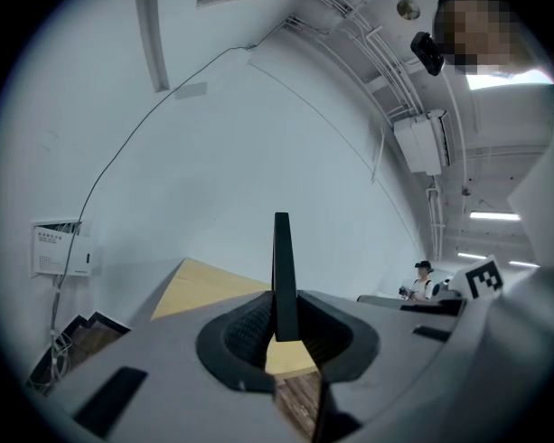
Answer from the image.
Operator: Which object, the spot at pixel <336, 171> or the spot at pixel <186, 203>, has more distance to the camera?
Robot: The spot at pixel <336, 171>
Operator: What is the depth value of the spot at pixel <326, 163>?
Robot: 996 mm
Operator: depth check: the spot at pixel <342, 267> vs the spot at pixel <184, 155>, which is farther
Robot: The spot at pixel <342, 267>
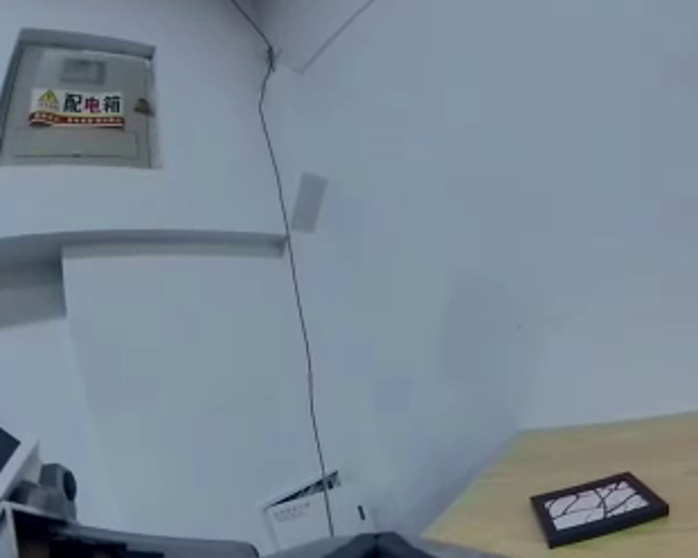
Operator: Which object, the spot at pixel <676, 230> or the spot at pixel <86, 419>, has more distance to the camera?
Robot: The spot at pixel <86, 419>
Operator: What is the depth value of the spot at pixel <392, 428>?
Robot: 951 mm
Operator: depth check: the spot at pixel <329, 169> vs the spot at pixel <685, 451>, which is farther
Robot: The spot at pixel <329, 169>
